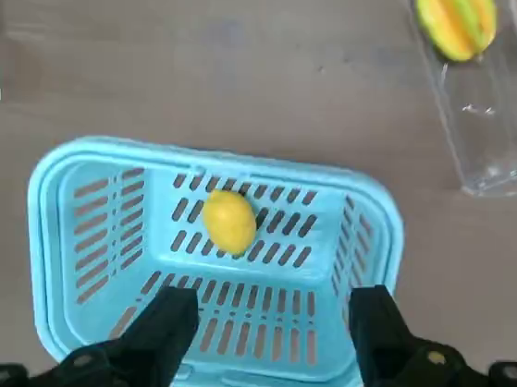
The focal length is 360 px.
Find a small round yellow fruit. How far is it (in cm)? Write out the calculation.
Location: (229, 220)
Edges: (219, 250), (238, 193)
Span in pixels = √((238 - 219)² + (250 - 193)²) = 60 px
Actual span ≈ 8.0 cm
Distance from the camera = focal length · actual span / span in pixels = 360 · 8.0 / 60 = 48.0 cm
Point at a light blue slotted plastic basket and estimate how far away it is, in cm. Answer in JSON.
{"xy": [55, 261], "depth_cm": 34.3}
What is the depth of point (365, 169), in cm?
49.0
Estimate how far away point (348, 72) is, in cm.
45.9
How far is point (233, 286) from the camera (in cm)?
49.6
